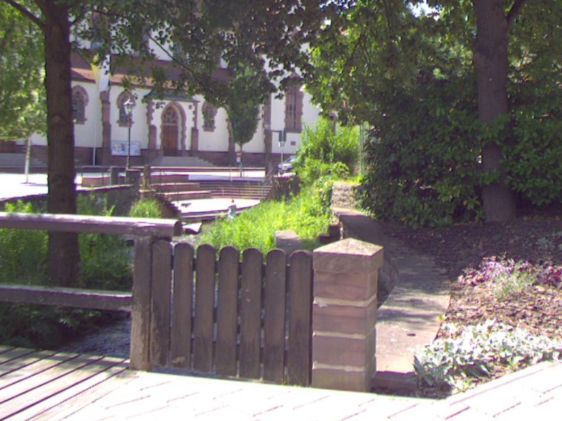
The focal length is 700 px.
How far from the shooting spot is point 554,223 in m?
9.95

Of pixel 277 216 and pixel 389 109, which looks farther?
pixel 277 216

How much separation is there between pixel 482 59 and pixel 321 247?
18.2 feet

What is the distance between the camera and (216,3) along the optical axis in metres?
12.2

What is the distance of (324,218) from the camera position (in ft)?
57.4

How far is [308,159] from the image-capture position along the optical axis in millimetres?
20113

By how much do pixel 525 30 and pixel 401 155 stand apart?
6317mm

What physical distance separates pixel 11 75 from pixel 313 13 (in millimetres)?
13000

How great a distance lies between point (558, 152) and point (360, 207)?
6.78 metres

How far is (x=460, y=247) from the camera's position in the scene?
9.24m

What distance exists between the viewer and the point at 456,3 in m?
15.6

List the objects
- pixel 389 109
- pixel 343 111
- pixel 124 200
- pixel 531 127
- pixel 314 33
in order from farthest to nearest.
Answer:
pixel 124 200, pixel 343 111, pixel 314 33, pixel 389 109, pixel 531 127

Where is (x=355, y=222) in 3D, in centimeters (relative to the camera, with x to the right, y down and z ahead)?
(141, 22, 1321)

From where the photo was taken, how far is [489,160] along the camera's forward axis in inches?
440

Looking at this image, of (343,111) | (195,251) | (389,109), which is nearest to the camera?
(389,109)

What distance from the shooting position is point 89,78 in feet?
182

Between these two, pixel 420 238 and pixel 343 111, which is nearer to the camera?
pixel 420 238

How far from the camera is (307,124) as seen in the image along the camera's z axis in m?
21.0

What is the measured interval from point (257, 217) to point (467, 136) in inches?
482

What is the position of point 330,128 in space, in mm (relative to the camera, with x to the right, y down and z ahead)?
(1421, -2255, 20062)

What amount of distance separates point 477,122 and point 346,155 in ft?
30.4

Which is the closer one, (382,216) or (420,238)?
(420,238)

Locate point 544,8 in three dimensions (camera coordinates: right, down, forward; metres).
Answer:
(5.23, -3.83, 13.36)
